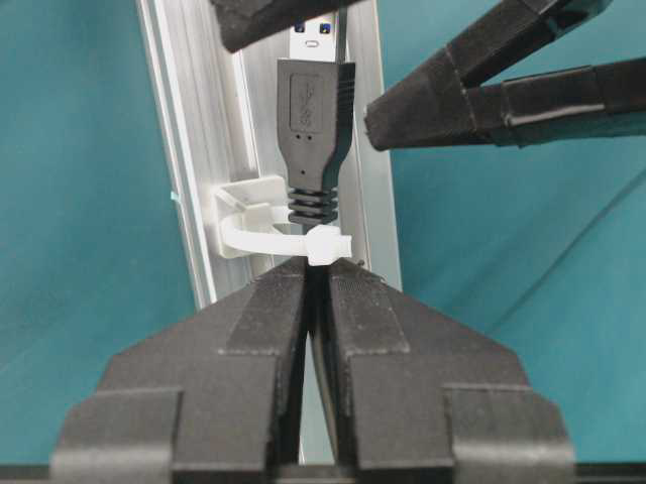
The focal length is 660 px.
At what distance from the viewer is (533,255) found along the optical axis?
0.26 metres

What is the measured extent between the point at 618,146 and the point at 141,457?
0.788ft

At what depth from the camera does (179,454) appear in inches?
3.08

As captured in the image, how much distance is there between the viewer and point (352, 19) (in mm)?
177

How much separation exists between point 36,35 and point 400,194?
0.402 ft

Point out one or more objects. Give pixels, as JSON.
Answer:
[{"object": "white ring", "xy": [271, 237]}]

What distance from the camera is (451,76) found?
0.453ft

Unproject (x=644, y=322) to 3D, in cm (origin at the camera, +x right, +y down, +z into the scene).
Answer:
(14.6, 3.2, 29.4)

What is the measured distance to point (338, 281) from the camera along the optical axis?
13.3 cm

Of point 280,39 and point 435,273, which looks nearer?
point 280,39

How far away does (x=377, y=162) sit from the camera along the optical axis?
19.2 cm

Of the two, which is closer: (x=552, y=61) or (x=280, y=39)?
(x=280, y=39)

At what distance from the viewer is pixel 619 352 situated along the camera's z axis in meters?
0.29

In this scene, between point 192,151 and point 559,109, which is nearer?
point 559,109

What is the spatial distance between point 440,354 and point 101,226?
0.413ft

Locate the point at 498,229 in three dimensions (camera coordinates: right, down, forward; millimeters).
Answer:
(68, -8, 249)

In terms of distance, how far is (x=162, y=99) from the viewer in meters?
0.18

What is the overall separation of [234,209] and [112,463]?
96 mm
